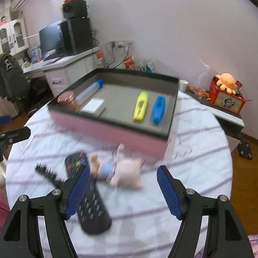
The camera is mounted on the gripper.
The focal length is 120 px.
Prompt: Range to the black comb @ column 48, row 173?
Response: 179 millimeters

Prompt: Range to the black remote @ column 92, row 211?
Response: 135 millimeters

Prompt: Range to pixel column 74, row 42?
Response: 799 millimeters

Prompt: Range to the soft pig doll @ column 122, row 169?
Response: 164 millimeters

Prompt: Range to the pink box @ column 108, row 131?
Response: 215 millimeters

